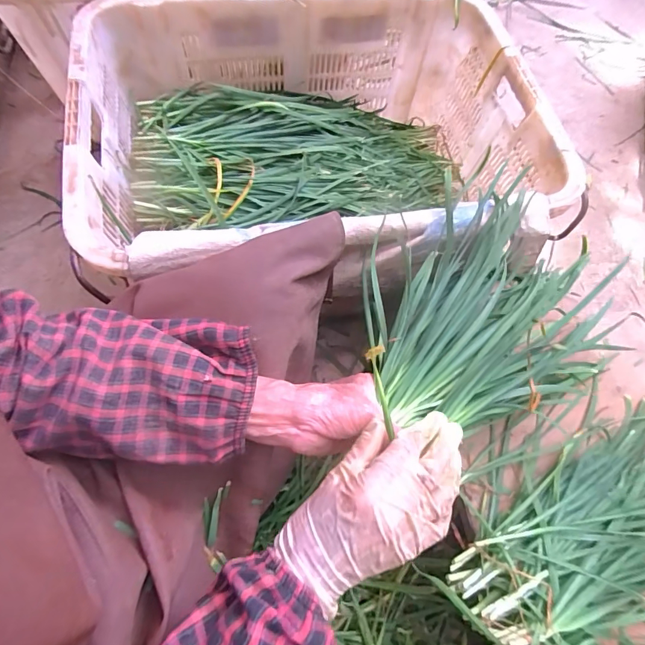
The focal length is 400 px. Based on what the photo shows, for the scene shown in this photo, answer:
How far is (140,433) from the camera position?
0.356 m

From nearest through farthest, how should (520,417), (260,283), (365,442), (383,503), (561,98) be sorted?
(383,503) → (365,442) → (260,283) → (520,417) → (561,98)

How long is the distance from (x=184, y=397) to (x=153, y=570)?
0.490 ft

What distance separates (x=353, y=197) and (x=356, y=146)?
0.142m

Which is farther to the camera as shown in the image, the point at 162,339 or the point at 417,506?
the point at 162,339

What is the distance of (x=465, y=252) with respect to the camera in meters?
0.494

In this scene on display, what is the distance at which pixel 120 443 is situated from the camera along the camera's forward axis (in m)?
0.349

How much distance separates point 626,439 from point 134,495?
546 mm

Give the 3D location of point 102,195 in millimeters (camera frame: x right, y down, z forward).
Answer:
(-287, -169, 524)

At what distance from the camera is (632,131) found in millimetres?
1051

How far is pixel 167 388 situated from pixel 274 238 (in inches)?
6.90

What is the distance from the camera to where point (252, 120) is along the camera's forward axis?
27.44 inches

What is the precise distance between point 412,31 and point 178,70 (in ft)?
1.448

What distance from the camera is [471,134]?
2.474ft

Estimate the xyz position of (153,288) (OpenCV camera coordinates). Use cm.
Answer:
(-16.6, -3.6, 40.3)

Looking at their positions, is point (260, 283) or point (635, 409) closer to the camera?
point (260, 283)

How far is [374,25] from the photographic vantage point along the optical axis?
0.672 metres

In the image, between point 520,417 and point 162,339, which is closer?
point 162,339

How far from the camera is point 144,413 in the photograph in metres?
0.357

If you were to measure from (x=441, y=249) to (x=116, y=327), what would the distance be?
0.375m

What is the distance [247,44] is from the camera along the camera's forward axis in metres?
0.685

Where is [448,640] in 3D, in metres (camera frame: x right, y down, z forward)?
(0.192, 0.474, 0.653)

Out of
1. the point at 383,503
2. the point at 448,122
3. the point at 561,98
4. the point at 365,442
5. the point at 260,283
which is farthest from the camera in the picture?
the point at 561,98
